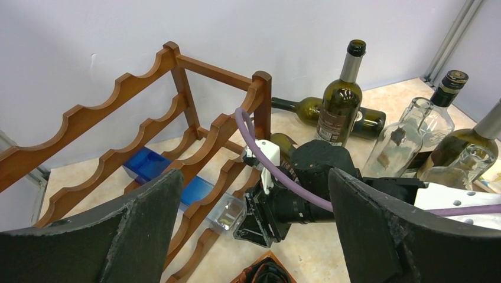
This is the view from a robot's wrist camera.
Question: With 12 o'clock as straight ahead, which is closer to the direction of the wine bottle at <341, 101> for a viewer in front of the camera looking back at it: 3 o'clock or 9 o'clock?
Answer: 9 o'clock

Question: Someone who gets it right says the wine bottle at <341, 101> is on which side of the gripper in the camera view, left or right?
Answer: Right

